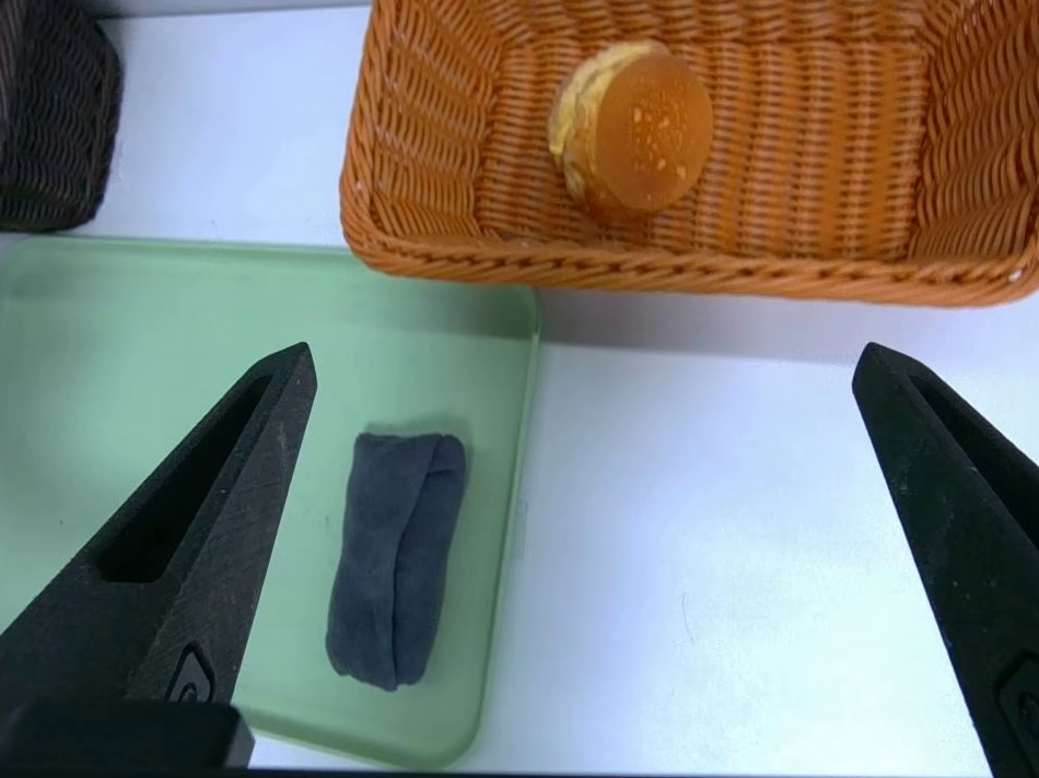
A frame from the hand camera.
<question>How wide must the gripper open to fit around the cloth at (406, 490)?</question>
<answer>About 5 centimetres</answer>
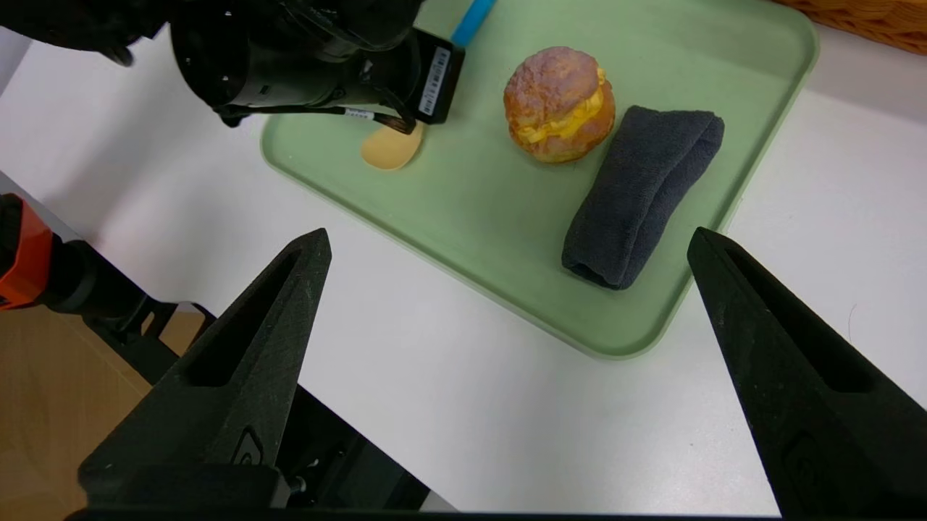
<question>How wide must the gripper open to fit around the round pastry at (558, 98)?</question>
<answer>About 7 centimetres</answer>
